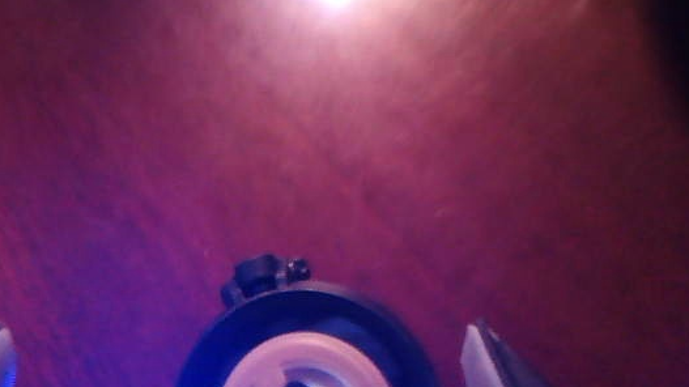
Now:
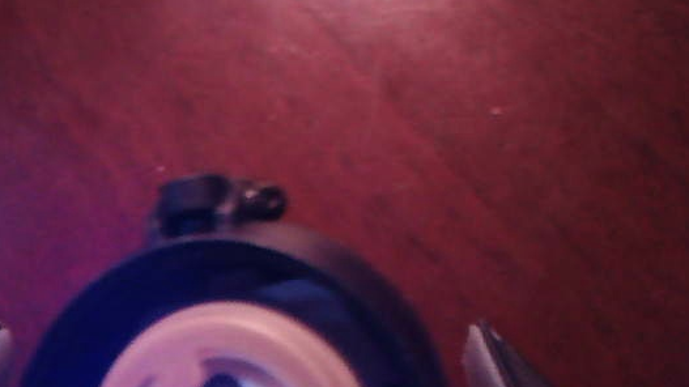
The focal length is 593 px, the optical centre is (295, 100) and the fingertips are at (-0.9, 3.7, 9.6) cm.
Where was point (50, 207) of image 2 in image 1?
[126, 281]
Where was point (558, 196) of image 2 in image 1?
[482, 272]
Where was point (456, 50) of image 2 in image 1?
[412, 170]
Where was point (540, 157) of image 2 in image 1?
[470, 245]
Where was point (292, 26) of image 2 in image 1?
[298, 151]
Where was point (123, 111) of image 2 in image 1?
[178, 211]
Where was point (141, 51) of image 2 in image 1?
[192, 168]
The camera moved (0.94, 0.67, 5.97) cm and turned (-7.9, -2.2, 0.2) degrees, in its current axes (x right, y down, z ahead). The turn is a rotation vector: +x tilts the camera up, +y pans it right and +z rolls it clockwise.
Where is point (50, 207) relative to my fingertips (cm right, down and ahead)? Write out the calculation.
In image 1: (126, 281)
Lens distortion: small
With the camera's turn undone = (126, 281) rotated by (7.9, 2.2, -0.2) degrees = (156, 194)
Disparity in x = 156 − 50 = 106 px
Pixels from centre = 156 − 295 = -139 px
Depth = (focal length × move right − pixels from centre × move ahead) ÷ disparity = (593 × 0.94 − (-139) × 5.97) ÷ 106 = (557.42 − (-829.83)) ÷ 106 = 1387.25 ÷ 106 = 13.1 cm
Right of the camera = (x − centre x) × depth ÷ focal length = (50 − 295) × 13.1 ÷ 593 = -5.4 cm
Down from the camera = (y − centre y) × depth ÷ focal length = (207 − 100) × 13.1 ÷ 593 = 2.4 cm
Offset = (right, down, depth) − fingertips = (-5.4, 2.4, 13.1) − (-0.9, 3.7, 9.6) = (-4.5, -1.3, 3.5) cm
Would the fingertips close on that exact spot? no
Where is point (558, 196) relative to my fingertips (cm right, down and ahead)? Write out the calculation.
In image 1: (482, 272)
Lens distortion: small
With the camera's turn undone = (482, 272) rotated by (7.9, 2.2, -0.2) degrees = (502, 187)
Disparity in x = 502 − 558 = -56 px
Pixels from centre = 502 − 295 = 207 px
Depth = (focal length × move right − pixels from centre × move ahead) ÷ disparity = (593 × 0.94 − 207 × 5.97) ÷ (-56) = (557.42 − 1235.79) ÷ (-56) = -678.37 ÷ (-56) = 12.1 cm
Right of the camera = (x − centre x) × depth ÷ focal length = (558 − 295) × 12.1 ÷ 593 = 5.4 cm
Down from the camera = (y − centre y) × depth ÷ focal length = (196 − 100) × 12.1 ÷ 593 = 2.0 cm
Offset = (right, down, depth) − fingertips = (5.4, 2.0, 12.1) − (-0.9, 3.7, 9.6) = (6.3, -1.7, 2.5) cm
Would the fingertips close on that exact spot? no
